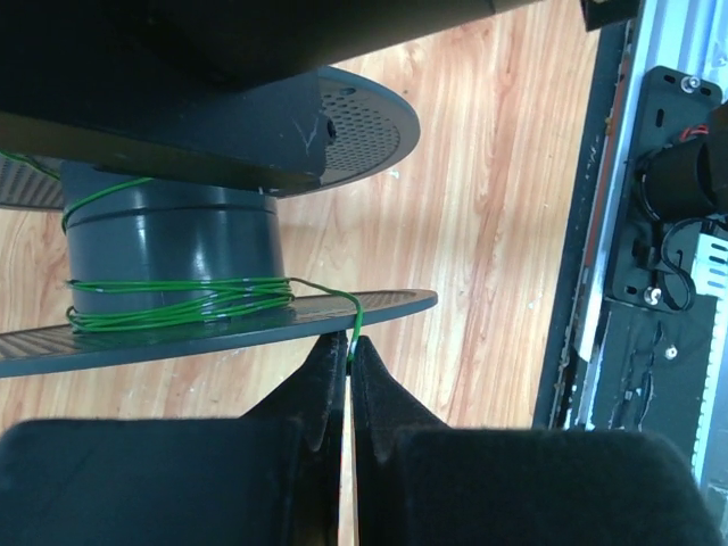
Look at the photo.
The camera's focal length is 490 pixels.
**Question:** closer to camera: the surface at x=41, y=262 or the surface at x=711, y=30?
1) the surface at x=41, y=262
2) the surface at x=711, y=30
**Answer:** 1

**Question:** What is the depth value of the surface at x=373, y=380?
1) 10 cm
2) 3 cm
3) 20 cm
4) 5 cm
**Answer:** 1

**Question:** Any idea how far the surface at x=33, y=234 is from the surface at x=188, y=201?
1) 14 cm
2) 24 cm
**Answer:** 2

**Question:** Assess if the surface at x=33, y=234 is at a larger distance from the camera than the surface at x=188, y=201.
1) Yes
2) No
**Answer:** 1

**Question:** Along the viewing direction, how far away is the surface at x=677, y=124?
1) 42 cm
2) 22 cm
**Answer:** 1

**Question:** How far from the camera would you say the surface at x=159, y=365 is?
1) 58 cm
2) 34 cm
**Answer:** 2

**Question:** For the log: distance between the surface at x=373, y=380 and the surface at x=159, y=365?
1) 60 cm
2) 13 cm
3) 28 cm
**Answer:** 3

